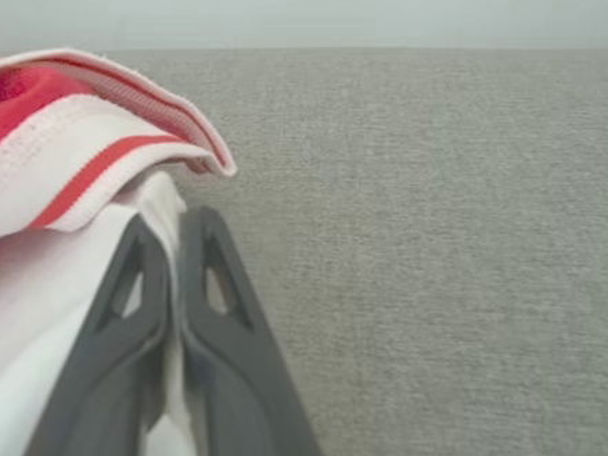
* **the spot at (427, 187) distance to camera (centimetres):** 22.8
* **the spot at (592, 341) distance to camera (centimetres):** 18.1
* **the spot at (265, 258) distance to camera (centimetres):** 19.9
